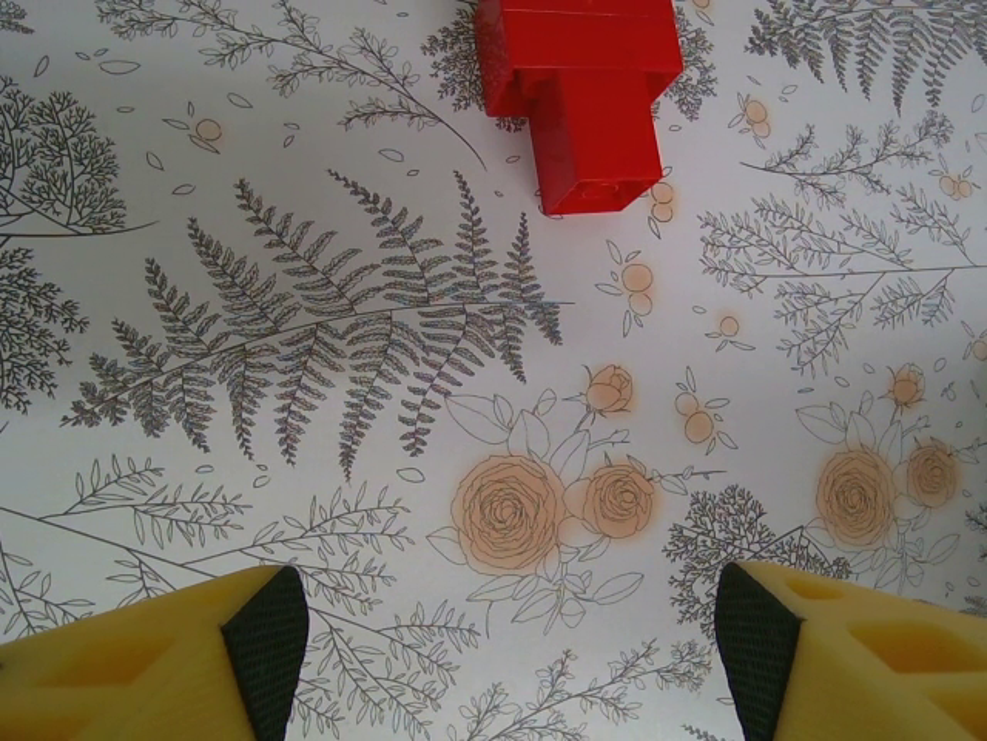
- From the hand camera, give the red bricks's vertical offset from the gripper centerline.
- Up: 6.8 cm.
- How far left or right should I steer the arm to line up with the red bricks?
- Right: 2.4 cm.
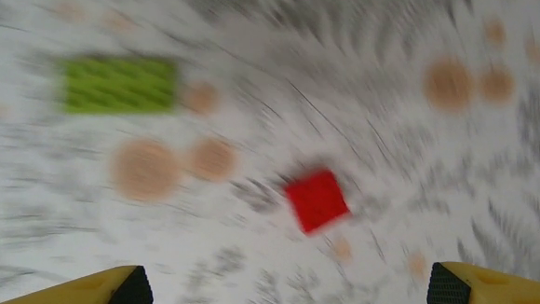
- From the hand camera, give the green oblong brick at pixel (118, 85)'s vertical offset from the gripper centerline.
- Up: 1.3 cm.
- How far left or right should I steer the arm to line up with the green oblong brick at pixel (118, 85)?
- Left: 9.7 cm.
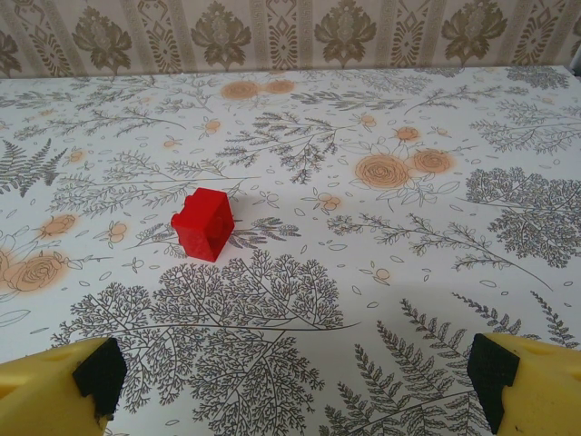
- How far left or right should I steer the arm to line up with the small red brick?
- Left: 5.0 cm.
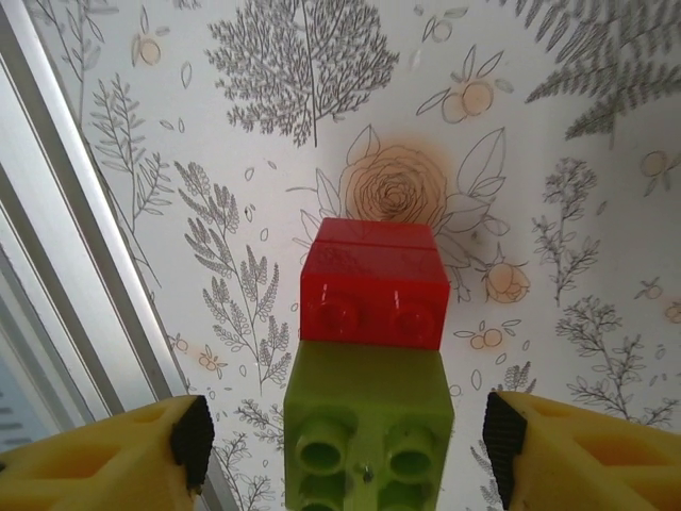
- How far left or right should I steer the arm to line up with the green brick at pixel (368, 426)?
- Right: 0.4 cm.
